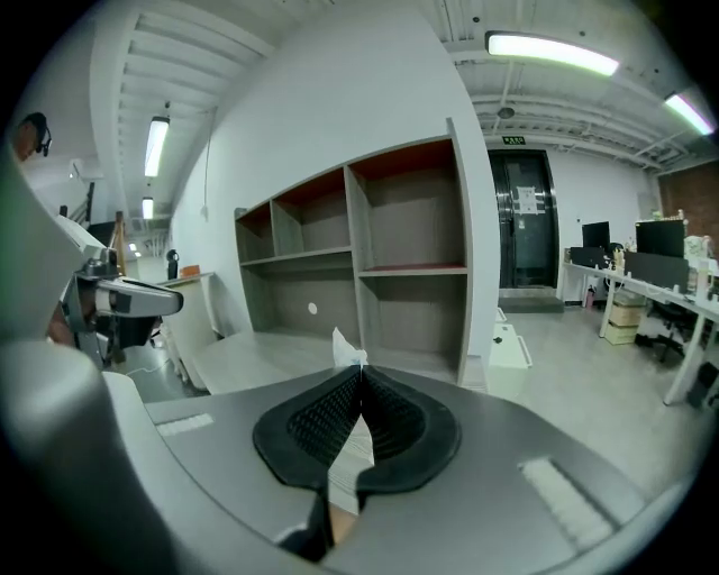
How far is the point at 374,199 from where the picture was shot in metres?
0.47

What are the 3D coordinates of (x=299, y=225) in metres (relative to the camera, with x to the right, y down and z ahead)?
(-0.243, -0.230, 0.620)

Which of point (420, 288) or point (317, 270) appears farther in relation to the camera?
point (317, 270)

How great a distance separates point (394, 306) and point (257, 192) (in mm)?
875

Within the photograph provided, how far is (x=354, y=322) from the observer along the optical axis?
60.4 cm

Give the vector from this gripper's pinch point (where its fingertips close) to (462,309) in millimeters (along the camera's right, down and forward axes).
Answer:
(253, 10, 271)

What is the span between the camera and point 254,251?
2.411ft

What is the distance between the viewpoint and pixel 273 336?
0.69 meters

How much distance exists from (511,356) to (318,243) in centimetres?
99.0

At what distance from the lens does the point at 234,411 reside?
4.8 centimetres

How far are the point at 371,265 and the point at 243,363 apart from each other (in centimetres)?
54.5

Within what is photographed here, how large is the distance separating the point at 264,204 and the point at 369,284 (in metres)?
0.48

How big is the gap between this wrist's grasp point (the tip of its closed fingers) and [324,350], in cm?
50.7

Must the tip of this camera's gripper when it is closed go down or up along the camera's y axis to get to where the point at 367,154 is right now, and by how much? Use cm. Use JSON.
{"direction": "up", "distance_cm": 35.5}

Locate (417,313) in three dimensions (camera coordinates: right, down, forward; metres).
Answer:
(0.167, 0.090, 0.490)

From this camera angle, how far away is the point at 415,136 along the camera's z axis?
0.38 meters

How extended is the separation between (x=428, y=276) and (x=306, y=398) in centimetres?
44.9

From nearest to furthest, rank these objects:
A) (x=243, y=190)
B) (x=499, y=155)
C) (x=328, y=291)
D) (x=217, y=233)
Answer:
(x=328, y=291) < (x=243, y=190) < (x=217, y=233) < (x=499, y=155)

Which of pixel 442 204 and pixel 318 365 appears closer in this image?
pixel 442 204

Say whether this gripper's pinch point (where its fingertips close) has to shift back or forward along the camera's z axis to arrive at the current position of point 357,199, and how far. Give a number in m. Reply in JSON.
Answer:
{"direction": "forward", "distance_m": 0.305}

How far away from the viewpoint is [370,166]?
37.8 centimetres

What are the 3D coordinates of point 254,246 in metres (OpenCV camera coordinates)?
(-0.522, -0.182, 0.735)

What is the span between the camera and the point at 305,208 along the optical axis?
0.61m

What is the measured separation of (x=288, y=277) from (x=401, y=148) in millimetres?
644

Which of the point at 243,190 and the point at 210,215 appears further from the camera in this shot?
the point at 210,215

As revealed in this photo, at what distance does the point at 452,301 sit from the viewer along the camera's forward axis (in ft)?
1.43

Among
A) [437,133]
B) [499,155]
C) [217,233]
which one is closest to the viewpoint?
[437,133]
